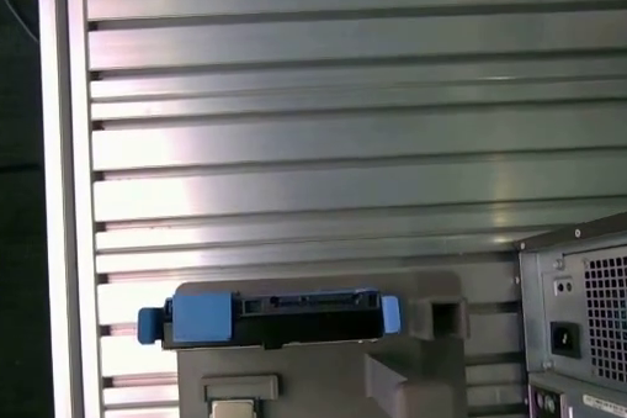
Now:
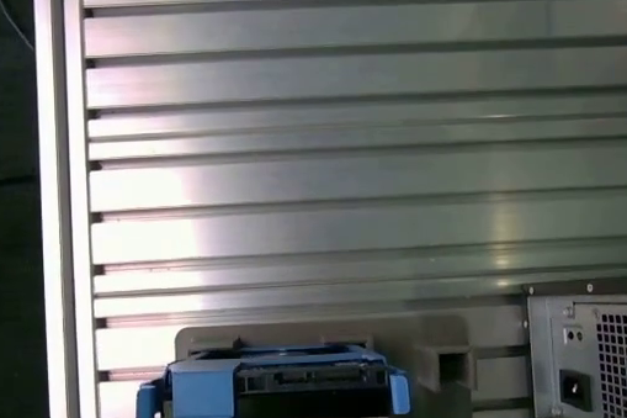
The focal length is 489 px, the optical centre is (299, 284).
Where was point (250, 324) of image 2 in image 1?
[248, 280]
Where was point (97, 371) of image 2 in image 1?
[99, 326]
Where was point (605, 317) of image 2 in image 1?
[593, 264]
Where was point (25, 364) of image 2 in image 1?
[25, 349]
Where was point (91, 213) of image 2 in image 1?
[93, 172]
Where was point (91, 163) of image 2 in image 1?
[93, 123]
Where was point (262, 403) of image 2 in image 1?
[259, 326]
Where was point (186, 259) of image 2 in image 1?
[187, 217]
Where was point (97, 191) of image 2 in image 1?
[99, 150]
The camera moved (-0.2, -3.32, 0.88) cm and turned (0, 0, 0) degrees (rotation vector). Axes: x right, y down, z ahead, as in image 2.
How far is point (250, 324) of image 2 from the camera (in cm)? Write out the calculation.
Same point in image 1: (248, 280)
Lens distortion: small
Corrected for the turn = (248, 280) rotated by (0, 0, 0) degrees = (248, 280)
Shift in y = 280 - 324 = -44 px
Pixels from centre = 280 - 284 = -4 px
Depth = (focal length × move down - pixels from centre × move ahead) / shift = (489 × (-3.32) - (-4) × 0.88) / (-44) = (-1623.48 - (-3.52)) / (-44) = -1619.96 / (-44) = 36.8 cm
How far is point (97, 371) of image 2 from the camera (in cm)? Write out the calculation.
Same point in image 1: (99, 326)
Lens distortion: small
Corrected for the turn = (99, 326) rotated by (0, 0, 0) degrees = (99, 326)
Shift in y = 326 - 371 = -45 px
Pixels from centre = 326 - 284 = 42 px
Depth = (focal length × move down - pixels from centre × move ahead) / shift = (489 × (-3.32) - 42 × 0.88) / (-45) = (-1623.48 - 36.96) / (-45) = -1660.44 / (-45) = 36.9 cm
